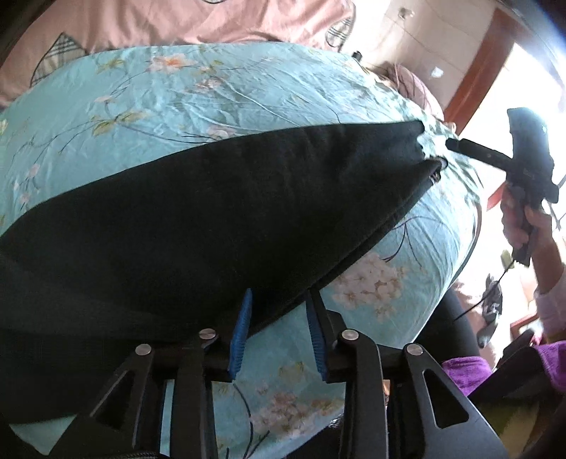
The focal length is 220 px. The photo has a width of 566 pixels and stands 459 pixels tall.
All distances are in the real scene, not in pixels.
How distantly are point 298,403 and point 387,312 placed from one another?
3.71 inches

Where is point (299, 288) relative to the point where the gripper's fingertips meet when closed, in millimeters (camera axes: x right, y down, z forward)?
(14, -2, 7)

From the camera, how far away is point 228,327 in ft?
0.277

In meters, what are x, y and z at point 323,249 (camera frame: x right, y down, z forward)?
(0.032, 0.009, 0.151)

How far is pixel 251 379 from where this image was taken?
0.113 metres

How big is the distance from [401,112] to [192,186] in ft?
1.690

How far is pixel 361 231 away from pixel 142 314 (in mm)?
165

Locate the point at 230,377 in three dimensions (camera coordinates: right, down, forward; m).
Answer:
(-0.017, 0.049, 0.063)

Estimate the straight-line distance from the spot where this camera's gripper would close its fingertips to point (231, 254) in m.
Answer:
0.039

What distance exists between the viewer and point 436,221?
0.661 feet

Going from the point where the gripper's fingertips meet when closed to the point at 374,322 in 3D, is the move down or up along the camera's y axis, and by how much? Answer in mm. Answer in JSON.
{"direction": "down", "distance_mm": 29}

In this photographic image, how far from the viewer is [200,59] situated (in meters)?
0.325

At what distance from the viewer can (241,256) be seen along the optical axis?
0.140m

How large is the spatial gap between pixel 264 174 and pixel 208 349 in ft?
0.422

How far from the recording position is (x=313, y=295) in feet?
0.369

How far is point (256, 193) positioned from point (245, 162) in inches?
1.11

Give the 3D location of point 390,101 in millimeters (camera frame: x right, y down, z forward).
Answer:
(276, -333, 404)

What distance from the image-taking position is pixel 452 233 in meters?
0.200

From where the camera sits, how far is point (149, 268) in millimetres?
119

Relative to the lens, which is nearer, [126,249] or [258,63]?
[126,249]

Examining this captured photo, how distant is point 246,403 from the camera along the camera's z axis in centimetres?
10.4

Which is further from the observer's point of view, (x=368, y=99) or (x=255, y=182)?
(x=368, y=99)

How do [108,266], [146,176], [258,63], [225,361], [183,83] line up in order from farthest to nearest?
[258,63]
[183,83]
[146,176]
[108,266]
[225,361]

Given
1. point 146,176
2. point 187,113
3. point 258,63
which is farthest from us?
point 258,63

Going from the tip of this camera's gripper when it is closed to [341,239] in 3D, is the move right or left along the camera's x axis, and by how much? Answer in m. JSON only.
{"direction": "right", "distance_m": 0.047}

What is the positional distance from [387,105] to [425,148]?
164 mm

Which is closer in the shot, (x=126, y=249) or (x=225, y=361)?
(x=225, y=361)
